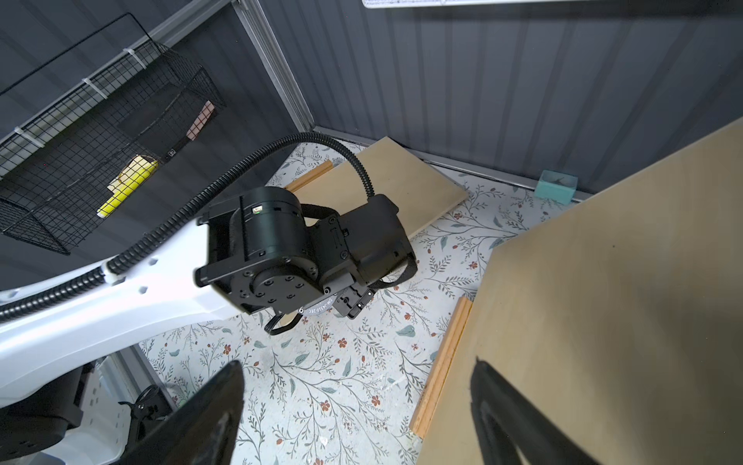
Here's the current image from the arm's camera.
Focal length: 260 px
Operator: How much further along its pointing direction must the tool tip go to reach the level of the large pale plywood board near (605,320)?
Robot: 91 mm
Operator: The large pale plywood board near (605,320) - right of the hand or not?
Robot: yes
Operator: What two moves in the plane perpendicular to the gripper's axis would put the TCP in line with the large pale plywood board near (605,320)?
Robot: 190 mm to the right and 63 mm down
